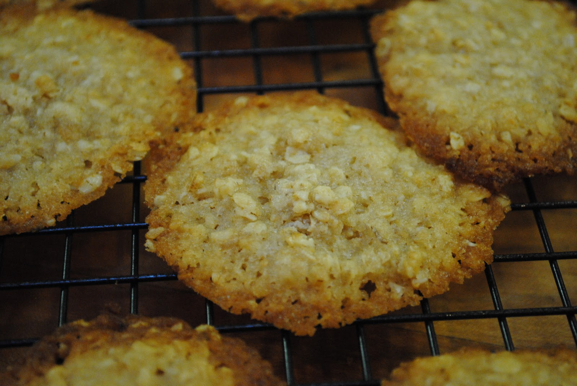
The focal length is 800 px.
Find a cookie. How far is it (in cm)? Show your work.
Pixel: (312, 213)
Edge pixels: (145, 190), (491, 239)
Apparent span = √((491 - 145)² + (239 - 190)²) = 349 px
Actual span ≈ 7.6 cm
Distance from the camera = focal length · actual span / apparent span = 800 · 7.6 / 349 = 17.4 cm
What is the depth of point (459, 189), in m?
0.181
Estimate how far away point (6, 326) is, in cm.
18.0
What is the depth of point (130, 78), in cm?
19.5
